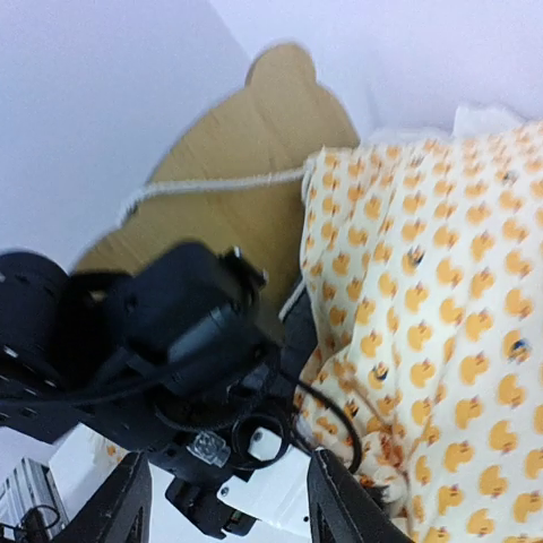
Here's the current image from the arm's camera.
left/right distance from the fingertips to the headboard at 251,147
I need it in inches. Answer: right: 0.9
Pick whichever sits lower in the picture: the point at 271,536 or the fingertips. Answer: the point at 271,536
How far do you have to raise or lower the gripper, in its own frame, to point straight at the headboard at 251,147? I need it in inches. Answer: up: 1.5
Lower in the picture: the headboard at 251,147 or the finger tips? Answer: the finger tips
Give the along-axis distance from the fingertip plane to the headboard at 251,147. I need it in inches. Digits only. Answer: 11.5
